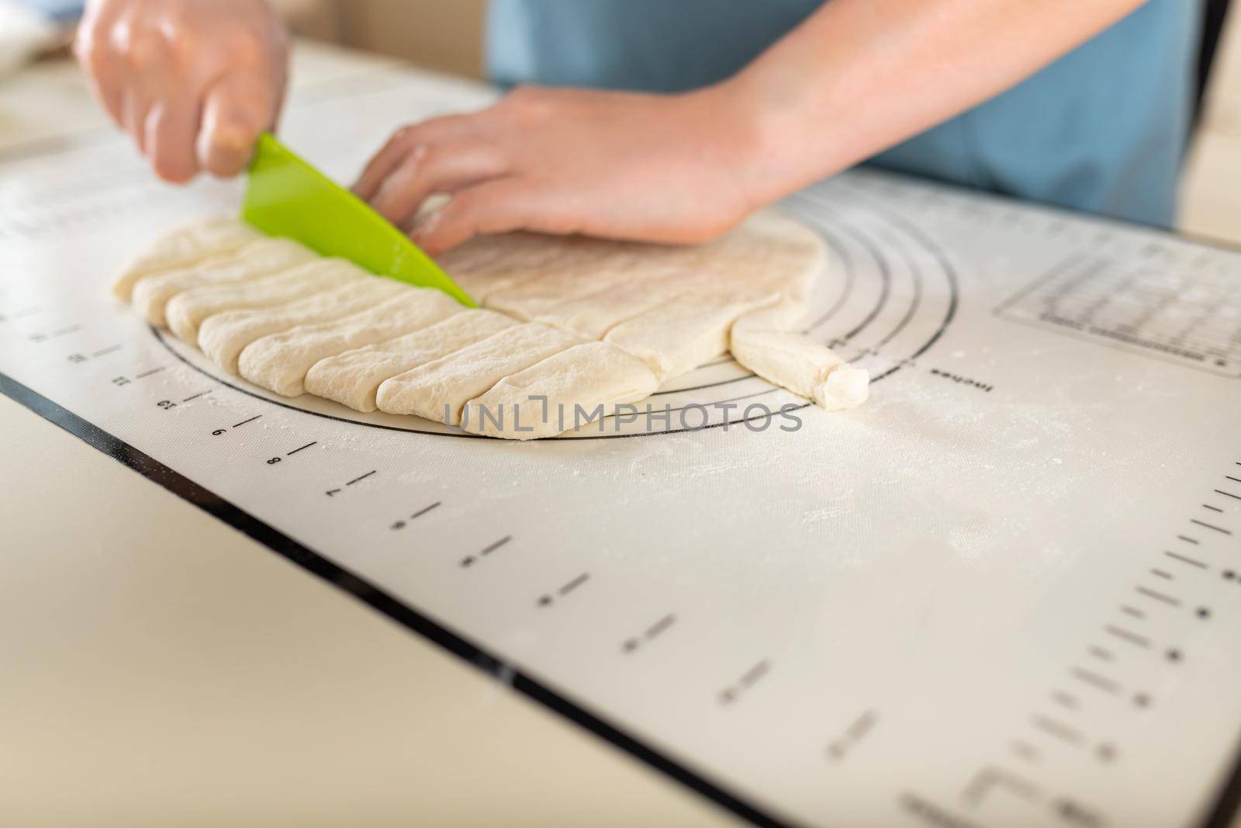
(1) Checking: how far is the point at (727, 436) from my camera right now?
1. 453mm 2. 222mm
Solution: 1. 453mm
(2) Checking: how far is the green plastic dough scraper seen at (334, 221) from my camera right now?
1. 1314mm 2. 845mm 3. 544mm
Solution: 3. 544mm
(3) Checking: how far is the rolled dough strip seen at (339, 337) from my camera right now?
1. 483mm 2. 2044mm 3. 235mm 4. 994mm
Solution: 1. 483mm
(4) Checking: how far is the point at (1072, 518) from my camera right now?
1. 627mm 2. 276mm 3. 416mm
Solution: 3. 416mm
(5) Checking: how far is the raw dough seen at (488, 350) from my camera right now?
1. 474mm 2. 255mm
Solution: 1. 474mm
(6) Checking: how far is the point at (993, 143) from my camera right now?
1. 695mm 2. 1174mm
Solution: 1. 695mm
